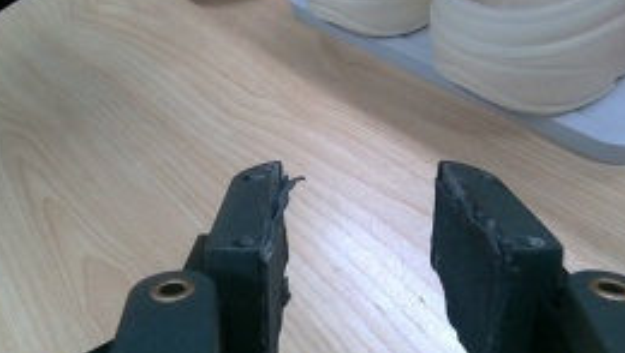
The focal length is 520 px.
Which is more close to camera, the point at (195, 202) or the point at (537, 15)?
the point at (537, 15)
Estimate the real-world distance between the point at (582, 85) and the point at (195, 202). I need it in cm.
18.8 cm
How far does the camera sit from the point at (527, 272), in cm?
7.3 cm
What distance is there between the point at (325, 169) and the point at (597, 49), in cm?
12.9 cm
